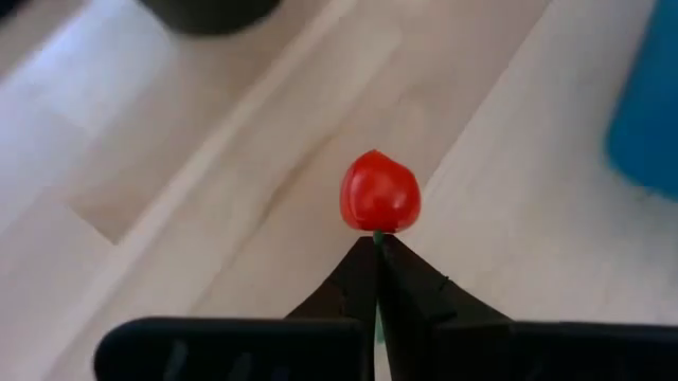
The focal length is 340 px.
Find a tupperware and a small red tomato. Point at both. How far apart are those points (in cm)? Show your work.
Tupperware: at (648, 106), depth ≈ 14.1 cm
Small red tomato: at (379, 192), depth ≈ 9.8 cm
Gap in the image plane ≈ 12.3 cm
Depth gap = 14.1 - 9.8 = 4.3 cm
Distance = √(gap in the image plane² + depth gap²) = √(12.3² + 4.3²) = 13.0 cm
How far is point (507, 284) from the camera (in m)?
0.13
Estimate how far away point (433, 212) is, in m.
0.14
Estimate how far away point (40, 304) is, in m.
0.14
